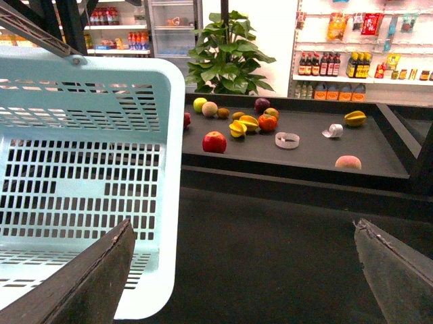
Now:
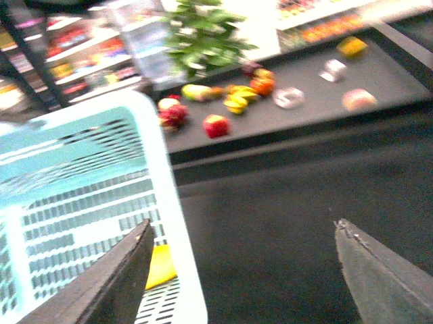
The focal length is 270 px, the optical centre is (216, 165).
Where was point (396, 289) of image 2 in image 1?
on the gripper
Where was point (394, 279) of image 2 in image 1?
on the gripper
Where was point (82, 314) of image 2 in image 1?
on the gripper
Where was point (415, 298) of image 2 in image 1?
on the gripper
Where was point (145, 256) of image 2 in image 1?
on the gripper
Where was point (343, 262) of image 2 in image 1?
on the gripper
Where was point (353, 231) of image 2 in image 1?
on the gripper
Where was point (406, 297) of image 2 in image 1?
on the gripper
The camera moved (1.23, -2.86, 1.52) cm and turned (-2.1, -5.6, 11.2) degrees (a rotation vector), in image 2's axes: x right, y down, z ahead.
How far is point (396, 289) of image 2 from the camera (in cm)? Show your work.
Match in image 1: it moves with the camera, so can't triangulate
Estimated depth ≈ 6.9 cm
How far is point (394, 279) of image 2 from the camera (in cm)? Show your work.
Match in image 1: it moves with the camera, so can't triangulate
Estimated depth ≈ 6.9 cm
